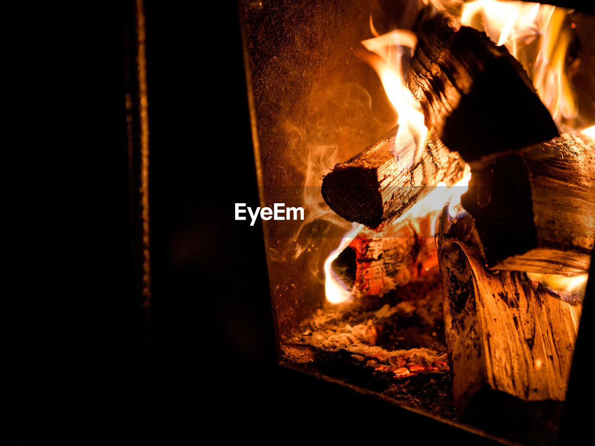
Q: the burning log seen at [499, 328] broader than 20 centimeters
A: no
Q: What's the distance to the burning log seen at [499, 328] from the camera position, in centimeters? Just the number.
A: 35.6
